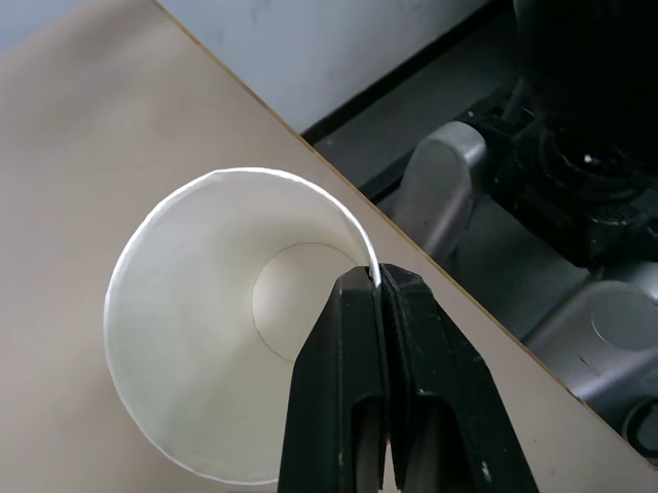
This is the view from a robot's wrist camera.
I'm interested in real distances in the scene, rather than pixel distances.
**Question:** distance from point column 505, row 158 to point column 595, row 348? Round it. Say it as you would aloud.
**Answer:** twenty-one centimetres

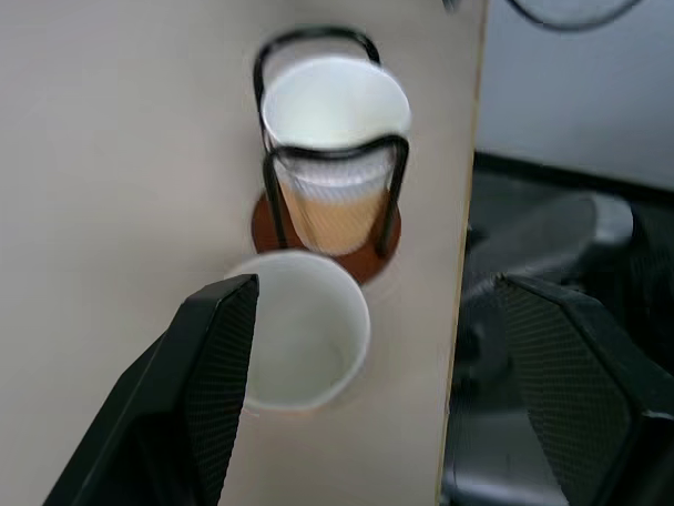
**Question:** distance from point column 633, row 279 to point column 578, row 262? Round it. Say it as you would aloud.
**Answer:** six centimetres

